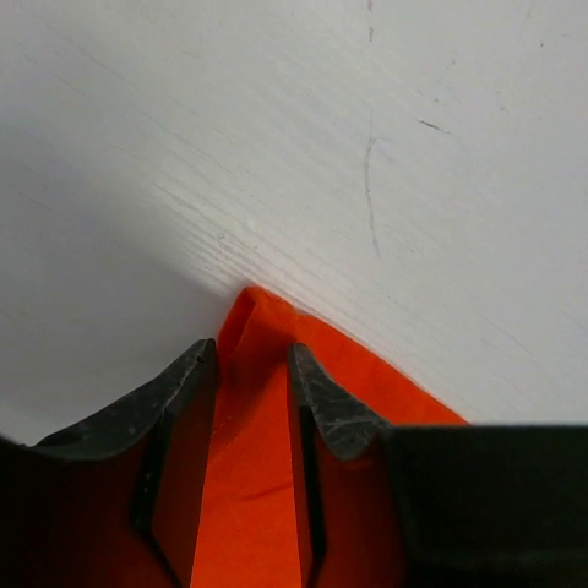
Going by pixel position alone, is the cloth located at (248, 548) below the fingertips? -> yes
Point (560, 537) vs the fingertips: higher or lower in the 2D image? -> lower
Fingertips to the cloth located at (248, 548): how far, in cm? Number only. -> 8.0
